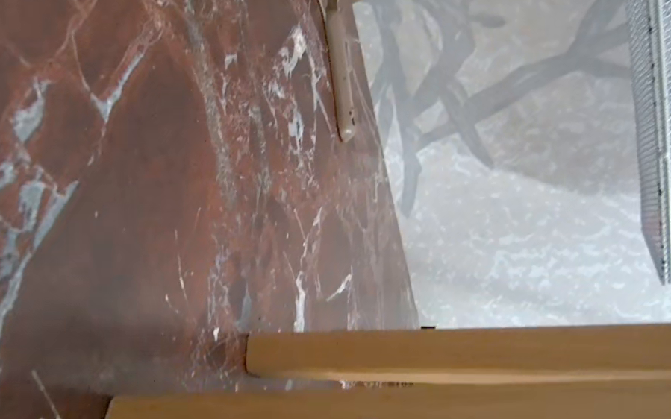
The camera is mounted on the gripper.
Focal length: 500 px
[request] Is the camera closer to the spot at pixel <660, 42> than to the spot at pixel <545, 144>? (Y/N)
[reply] Y
[request] How far from the spot at pixel <659, 101> is the spot at pixel <545, 144>? In millimetres, please. Digits only.
[reply] 150
[request] Not the pixel distance, the real one: how far is the spot at pixel <37, 250> from the spot at pixel <384, 165>? In millimetres, please. Digits only.
[reply] 428
